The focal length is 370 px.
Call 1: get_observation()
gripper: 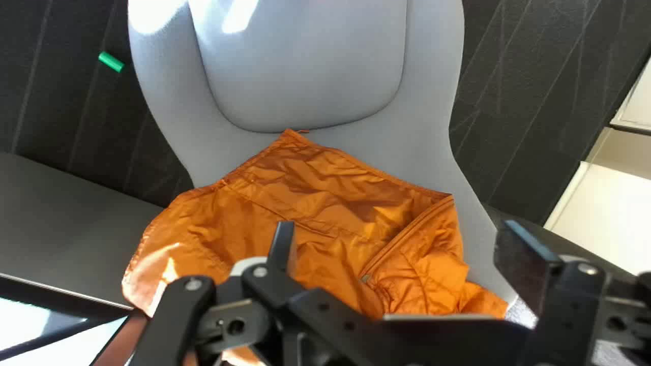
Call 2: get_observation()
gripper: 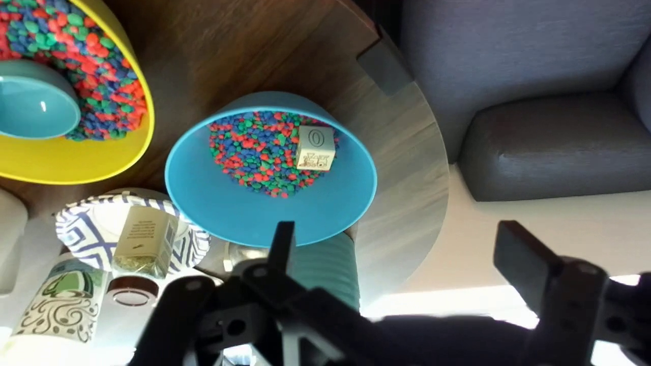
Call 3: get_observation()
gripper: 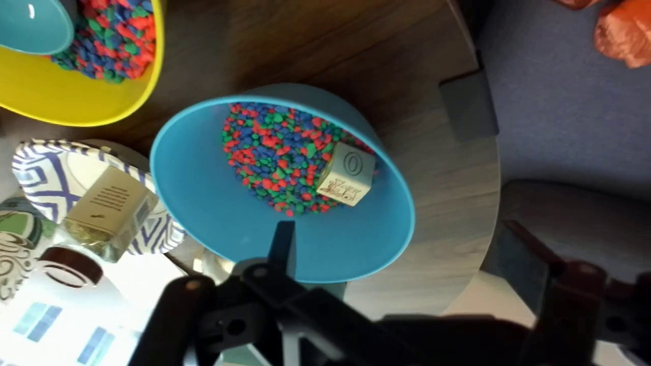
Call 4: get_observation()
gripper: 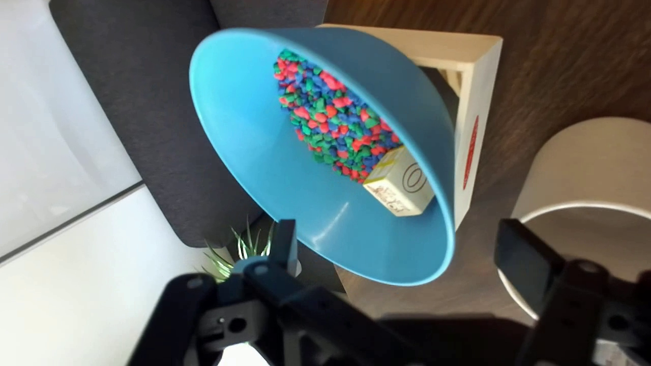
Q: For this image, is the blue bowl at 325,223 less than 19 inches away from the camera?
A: yes
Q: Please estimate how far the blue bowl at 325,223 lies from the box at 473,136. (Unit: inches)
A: 4.8 inches
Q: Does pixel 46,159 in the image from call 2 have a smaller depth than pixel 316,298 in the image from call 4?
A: no
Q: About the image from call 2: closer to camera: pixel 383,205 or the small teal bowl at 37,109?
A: the small teal bowl at 37,109
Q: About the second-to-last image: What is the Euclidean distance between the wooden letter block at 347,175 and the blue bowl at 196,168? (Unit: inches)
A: 4.4 inches
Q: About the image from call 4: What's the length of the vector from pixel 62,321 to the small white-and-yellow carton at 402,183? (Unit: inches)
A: 54.9 inches
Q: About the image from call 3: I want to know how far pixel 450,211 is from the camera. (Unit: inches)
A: 12.3 inches
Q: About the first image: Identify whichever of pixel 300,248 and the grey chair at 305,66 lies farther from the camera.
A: the grey chair at 305,66
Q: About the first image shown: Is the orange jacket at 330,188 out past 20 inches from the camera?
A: yes
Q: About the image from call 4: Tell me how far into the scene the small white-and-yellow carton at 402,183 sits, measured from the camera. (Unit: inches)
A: 8.8 inches
